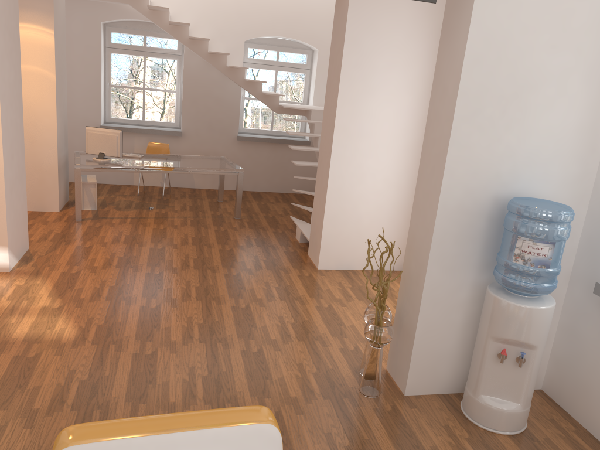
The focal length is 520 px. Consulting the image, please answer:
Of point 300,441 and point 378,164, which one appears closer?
point 300,441

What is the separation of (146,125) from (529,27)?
290 inches

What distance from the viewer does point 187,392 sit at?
3.45 metres

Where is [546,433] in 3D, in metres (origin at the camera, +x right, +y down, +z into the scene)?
(1.62, 1.37, 3.41)

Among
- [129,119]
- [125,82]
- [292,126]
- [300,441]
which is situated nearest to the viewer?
[300,441]

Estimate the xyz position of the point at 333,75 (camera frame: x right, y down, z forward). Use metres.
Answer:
(0.36, -1.62, 5.64)

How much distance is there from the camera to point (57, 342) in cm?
389

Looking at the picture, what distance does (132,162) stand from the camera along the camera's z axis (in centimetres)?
710

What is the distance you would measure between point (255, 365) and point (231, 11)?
668 centimetres

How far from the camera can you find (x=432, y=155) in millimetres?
3396

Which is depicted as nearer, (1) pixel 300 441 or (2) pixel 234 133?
(1) pixel 300 441

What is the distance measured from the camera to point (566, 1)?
309 cm

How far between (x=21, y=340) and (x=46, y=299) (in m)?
0.73

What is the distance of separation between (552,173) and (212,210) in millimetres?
5502

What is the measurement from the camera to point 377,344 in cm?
347

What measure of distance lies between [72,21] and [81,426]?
7.79 metres

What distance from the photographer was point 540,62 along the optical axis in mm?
3169

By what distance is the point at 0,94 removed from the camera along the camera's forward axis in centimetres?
460

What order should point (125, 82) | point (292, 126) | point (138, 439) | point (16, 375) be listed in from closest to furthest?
1. point (138, 439)
2. point (16, 375)
3. point (125, 82)
4. point (292, 126)

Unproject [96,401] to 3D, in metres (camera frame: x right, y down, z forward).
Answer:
(-1.28, 1.11, 3.27)

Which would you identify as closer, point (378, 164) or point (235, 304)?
point (235, 304)

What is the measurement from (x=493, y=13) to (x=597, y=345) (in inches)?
88.0

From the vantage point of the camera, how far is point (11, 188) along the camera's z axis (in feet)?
16.4
